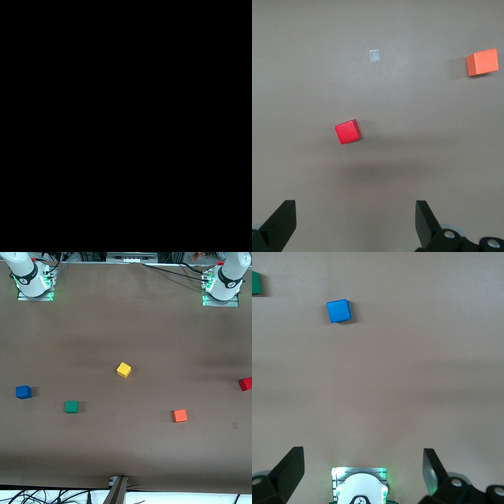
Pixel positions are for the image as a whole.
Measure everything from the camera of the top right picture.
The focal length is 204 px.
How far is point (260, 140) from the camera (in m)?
0.574
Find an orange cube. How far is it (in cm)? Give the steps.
Location: (482, 62)
Endpoints: (480, 51), (485, 73)
Size in pixels = √((485 − 480)² + (73 − 51)²) = 23 px
Real size ≈ 5.1 cm
Distance = focal length × real size / size in pixels = 204 × 5.1 / 23 = 45.2 cm
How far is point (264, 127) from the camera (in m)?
0.567
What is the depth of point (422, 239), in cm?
13.0
